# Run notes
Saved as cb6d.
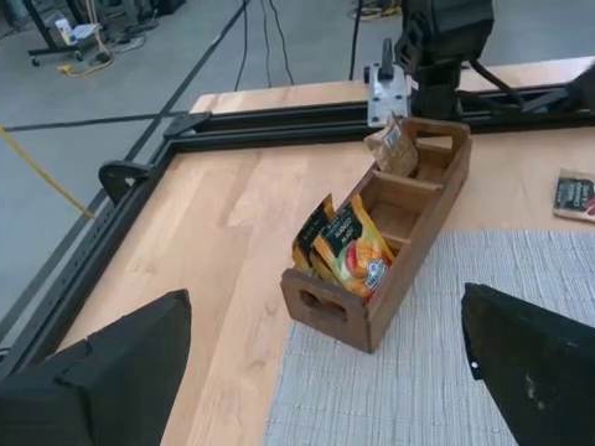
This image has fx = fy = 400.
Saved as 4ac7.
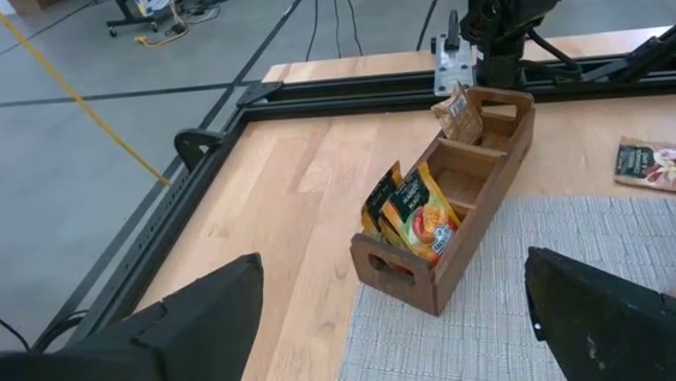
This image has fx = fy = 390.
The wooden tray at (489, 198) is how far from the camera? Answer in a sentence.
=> From the viewpoint of this photo, the wooden tray at (489, 198) is 34.1 centimeters away.
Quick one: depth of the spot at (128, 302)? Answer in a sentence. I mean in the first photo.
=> The image puts the spot at (128, 302) at a depth of 39.4 centimeters.
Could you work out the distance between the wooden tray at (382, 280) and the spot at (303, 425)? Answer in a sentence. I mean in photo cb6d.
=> Going straight from the wooden tray at (382, 280) to the spot at (303, 425) covers 11.9 centimeters.
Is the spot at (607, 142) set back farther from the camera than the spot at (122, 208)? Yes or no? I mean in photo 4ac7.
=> no
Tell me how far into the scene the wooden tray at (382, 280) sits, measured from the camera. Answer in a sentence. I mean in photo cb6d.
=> From the lens, the wooden tray at (382, 280) is about 30.3 centimeters away.
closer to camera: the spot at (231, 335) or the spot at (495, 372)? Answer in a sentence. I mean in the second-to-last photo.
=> For the spot at (231, 335) versus the spot at (495, 372), closer to the camera is the spot at (495, 372).
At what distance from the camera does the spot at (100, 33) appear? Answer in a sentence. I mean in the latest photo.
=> The spot at (100, 33) appears at a camera distance of 432.3 centimeters.
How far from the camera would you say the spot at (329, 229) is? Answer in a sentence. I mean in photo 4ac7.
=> The range from the camera to the spot at (329, 229) is 40.5 centimeters.
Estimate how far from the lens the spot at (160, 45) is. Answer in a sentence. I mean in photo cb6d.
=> The range from the camera to the spot at (160, 45) is 374.0 centimeters.
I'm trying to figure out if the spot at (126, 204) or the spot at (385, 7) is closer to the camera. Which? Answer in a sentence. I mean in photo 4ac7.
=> Between the spot at (126, 204) and the spot at (385, 7), the one more in the foreground is the spot at (126, 204).
